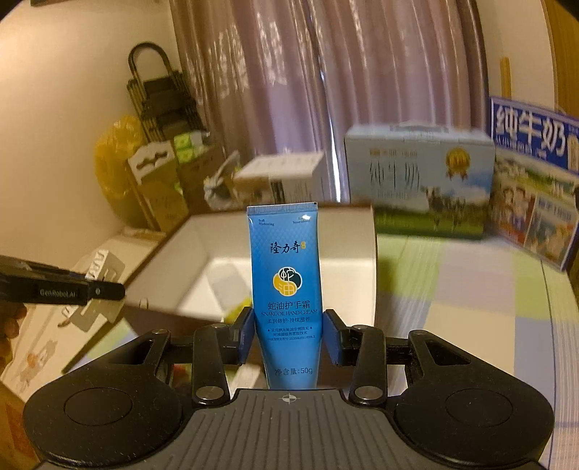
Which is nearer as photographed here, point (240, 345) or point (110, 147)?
point (240, 345)

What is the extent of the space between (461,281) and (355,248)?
19.5 centimetres

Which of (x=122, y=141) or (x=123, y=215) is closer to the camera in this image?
(x=122, y=141)

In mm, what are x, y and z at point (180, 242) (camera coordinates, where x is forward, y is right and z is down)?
(474, -201, -15)

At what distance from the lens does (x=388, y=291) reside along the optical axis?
1.328ft

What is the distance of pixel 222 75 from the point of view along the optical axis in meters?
1.470

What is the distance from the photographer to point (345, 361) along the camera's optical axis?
0.098 meters

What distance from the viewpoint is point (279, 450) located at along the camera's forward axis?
0.133ft

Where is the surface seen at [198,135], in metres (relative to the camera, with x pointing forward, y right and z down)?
(1.361, -0.511, -0.648)

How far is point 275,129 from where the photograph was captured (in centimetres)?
156.4

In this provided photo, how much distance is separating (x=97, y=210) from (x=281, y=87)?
1.357 meters

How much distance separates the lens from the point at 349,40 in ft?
3.381

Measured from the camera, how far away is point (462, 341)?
0.979ft

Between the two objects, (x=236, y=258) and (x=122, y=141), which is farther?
(x=122, y=141)

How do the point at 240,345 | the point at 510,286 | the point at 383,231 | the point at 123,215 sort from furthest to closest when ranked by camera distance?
the point at 123,215, the point at 383,231, the point at 510,286, the point at 240,345

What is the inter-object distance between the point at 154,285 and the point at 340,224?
32.3 cm

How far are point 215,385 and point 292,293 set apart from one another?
0.077 m

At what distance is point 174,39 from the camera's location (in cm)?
144.3

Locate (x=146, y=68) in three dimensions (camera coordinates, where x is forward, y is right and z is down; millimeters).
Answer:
(1380, -997, -1278)

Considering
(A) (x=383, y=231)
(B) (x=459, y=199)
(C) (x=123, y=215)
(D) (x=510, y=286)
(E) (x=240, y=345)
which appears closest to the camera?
(E) (x=240, y=345)

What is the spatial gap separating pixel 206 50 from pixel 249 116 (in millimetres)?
602

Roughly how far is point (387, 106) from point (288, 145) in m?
0.656

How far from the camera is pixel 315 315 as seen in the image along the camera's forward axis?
13.2cm
